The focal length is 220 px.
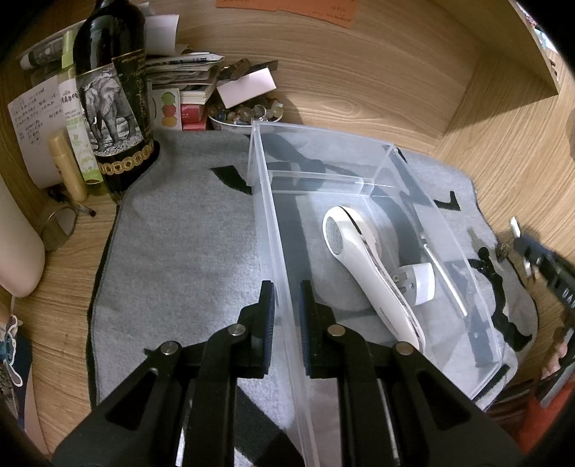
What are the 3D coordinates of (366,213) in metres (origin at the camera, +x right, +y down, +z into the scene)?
(0.094, -0.023, 0.250)

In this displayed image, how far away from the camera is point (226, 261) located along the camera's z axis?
18.0 centimetres

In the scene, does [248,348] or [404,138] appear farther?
[404,138]

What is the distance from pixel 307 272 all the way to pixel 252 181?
0.100 metres

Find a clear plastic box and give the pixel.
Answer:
(381, 172)

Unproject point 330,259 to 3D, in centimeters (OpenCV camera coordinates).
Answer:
(3.9, 2.5, 20.1)

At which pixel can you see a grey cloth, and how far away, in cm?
(180, 252), 17.5 cm

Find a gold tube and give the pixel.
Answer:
(68, 165)

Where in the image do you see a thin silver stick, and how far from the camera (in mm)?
(446, 277), 160 mm

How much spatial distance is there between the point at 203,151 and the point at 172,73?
0.104 m

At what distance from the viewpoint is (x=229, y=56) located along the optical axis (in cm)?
24.6

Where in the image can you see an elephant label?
[111,108]

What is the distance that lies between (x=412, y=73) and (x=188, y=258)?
0.472m

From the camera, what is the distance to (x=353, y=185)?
10.16 inches

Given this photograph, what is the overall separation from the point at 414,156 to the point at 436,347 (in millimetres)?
346

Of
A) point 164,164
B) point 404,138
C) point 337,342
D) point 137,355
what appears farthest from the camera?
point 404,138

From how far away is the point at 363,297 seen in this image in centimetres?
18.3

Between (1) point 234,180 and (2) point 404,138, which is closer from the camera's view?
(1) point 234,180

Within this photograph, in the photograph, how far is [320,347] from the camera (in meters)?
0.071

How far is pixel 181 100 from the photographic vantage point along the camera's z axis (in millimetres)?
199

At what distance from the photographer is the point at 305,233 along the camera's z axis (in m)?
0.214

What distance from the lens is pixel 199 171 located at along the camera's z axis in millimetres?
231

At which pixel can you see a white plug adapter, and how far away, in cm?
(421, 284), 15.9 cm
